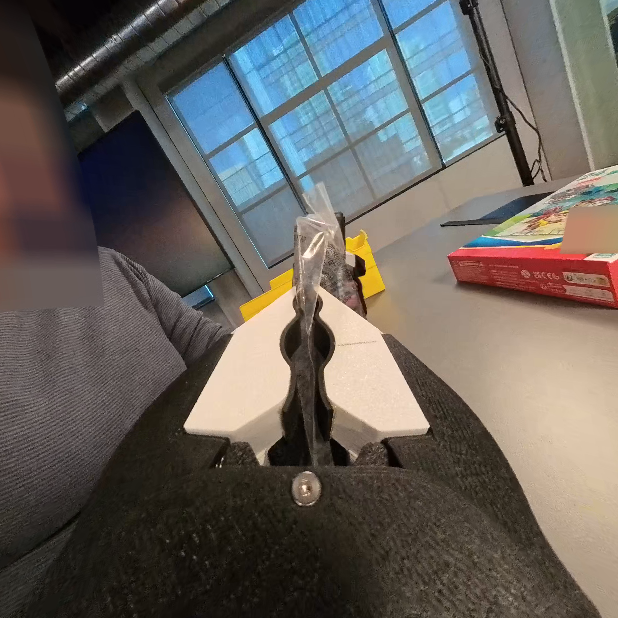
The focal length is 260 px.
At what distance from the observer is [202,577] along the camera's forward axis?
4.0 centimetres

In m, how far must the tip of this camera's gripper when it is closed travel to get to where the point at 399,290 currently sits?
0.323

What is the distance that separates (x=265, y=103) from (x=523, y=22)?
243.3 cm

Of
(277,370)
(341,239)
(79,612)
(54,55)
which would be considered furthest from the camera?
(54,55)

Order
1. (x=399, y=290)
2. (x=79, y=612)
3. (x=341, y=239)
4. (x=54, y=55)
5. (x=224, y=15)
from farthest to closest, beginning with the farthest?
1. (x=224, y=15)
2. (x=54, y=55)
3. (x=399, y=290)
4. (x=341, y=239)
5. (x=79, y=612)

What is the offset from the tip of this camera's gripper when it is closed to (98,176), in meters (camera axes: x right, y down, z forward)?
(-1.203, -0.745, 1.328)

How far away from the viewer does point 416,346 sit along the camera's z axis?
0.894ft

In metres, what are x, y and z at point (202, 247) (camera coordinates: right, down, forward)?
(-0.646, -0.373, 1.570)

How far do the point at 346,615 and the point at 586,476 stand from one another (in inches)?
5.78

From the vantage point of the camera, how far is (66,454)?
23.7 centimetres

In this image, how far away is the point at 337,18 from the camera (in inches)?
99.87

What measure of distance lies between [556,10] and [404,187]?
1612mm

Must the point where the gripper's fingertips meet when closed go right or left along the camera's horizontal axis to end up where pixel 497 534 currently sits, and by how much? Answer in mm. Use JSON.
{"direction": "right", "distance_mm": 32}

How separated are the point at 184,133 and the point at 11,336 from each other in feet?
10.810

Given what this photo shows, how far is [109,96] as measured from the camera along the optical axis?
2.373 m

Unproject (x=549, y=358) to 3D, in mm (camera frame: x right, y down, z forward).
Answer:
(166, 34, 179)

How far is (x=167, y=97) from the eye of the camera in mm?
2703

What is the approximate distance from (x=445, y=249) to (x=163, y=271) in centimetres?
160.9

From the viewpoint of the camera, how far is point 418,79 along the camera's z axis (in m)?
2.651

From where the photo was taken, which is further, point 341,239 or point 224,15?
point 224,15

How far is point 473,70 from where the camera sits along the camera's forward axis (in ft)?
8.577

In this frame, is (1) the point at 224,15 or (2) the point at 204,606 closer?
(2) the point at 204,606

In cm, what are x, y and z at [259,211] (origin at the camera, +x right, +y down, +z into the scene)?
(-57.3, -112.5, 300.6)

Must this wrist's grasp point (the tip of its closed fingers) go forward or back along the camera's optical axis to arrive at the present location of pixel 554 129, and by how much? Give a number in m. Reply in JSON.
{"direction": "forward", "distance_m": 2.343}

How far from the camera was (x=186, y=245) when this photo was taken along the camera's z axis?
1.567 m

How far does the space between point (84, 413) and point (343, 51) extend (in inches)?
142.51

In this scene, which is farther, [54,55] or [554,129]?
[554,129]
